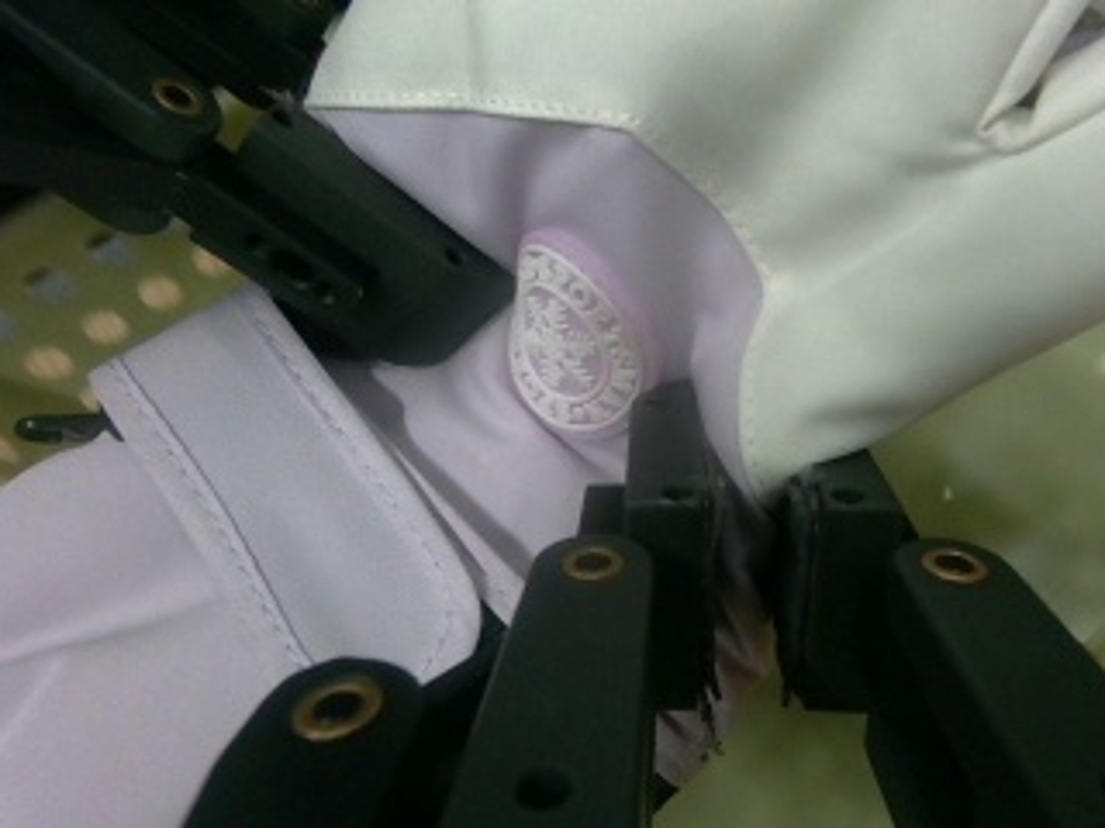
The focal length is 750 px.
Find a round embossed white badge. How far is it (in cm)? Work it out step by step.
Pixel: (574, 343)
Opposite edges: (509, 335), (639, 349)
Size in pixels = sqrt((639 - 509)^2 + (349 - 335)^2) = 131 px
Real size ≈ 1.9 cm
Distance from the camera = focal length * real size / size in pixels = 750 * 1.9 / 131 = 10.9 cm
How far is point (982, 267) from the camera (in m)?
0.08
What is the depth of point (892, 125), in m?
0.08
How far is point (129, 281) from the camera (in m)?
0.18
